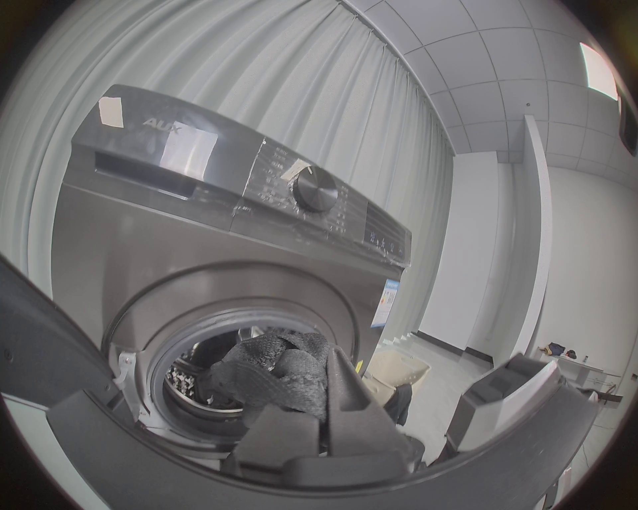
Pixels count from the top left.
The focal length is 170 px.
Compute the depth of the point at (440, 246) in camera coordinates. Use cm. Roughly 202.6 centimeters.
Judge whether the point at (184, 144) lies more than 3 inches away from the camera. Yes.
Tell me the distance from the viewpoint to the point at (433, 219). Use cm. Roughly 175.6 centimeters.
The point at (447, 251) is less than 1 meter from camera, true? No.
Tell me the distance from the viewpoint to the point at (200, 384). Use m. Roughly 0.356 meters.
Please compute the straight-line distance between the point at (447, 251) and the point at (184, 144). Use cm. Roughly 273.2 centimeters.
